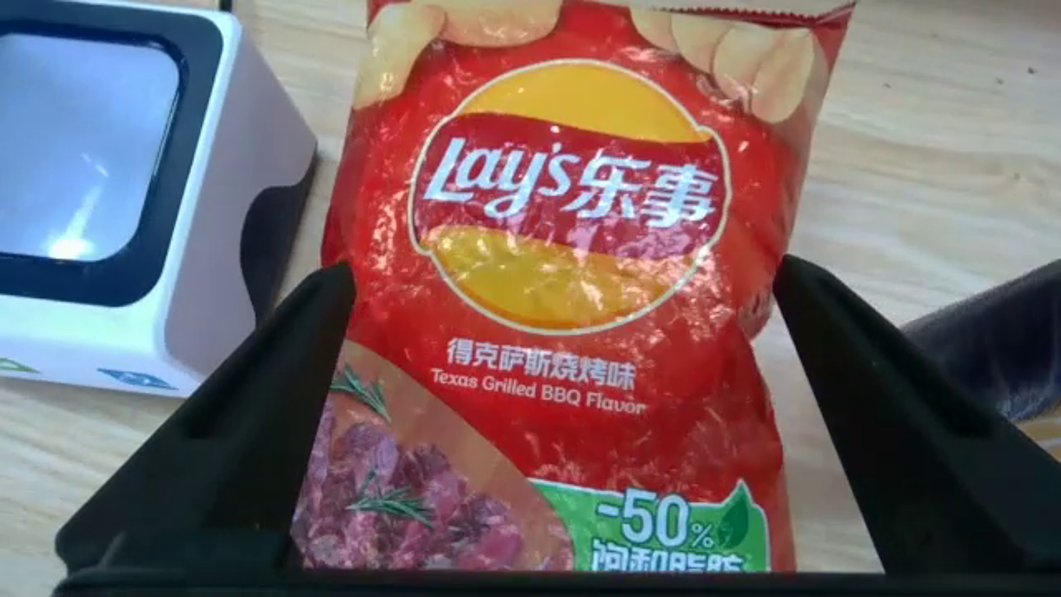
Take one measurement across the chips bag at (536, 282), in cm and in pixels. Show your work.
True size ≈ 12.3 cm
Edges: (324, 260), (768, 306)
Apparent size = √((768 − 324)² + (306 − 260)²) = 446 px
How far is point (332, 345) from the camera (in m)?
0.108
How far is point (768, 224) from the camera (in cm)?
14.9
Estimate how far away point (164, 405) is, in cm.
19.7
